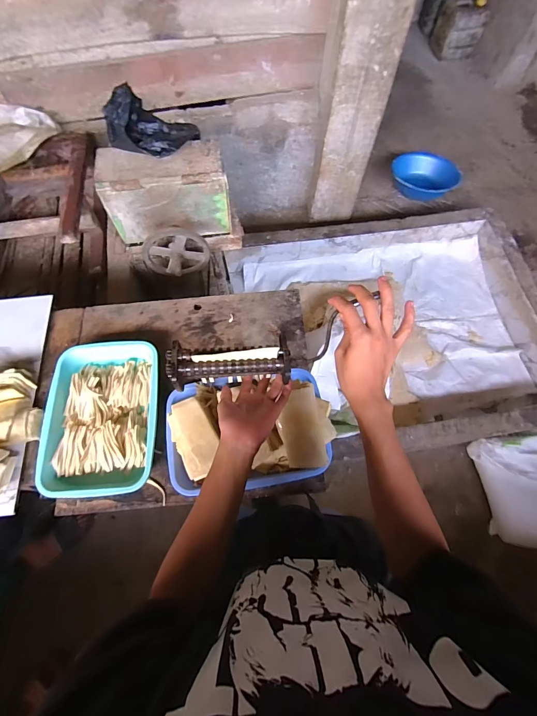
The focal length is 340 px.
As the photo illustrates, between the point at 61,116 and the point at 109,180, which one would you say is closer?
the point at 109,180

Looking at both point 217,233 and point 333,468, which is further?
point 333,468

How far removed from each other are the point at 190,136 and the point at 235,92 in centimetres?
80.2

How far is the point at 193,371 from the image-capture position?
501mm

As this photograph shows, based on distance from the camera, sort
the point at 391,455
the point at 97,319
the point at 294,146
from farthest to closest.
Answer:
1. the point at 294,146
2. the point at 97,319
3. the point at 391,455

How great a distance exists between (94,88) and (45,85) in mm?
182

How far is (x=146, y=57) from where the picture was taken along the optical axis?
1326 millimetres

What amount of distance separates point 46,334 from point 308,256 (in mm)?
1342

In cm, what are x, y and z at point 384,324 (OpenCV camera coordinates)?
(15.3, -4.5, 44.8)

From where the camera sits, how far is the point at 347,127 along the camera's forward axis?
1493mm

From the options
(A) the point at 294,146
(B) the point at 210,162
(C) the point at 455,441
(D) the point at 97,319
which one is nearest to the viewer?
(D) the point at 97,319

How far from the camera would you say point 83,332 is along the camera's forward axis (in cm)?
80.7

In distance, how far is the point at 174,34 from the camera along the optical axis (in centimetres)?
128.4

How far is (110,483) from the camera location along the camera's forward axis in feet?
2.179

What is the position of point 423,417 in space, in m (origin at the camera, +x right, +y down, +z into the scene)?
(0.709, 0.270, 1.548)

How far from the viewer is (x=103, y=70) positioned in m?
1.333

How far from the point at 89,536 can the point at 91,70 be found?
1.850 meters

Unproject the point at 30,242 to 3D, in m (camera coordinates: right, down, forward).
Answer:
(-0.982, -0.478, 1.402)

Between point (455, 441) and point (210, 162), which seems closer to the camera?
point (210, 162)

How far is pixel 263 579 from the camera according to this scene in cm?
38.0

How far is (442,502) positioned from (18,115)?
236.5 centimetres

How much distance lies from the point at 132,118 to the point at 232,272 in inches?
34.85

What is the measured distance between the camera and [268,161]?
1760mm
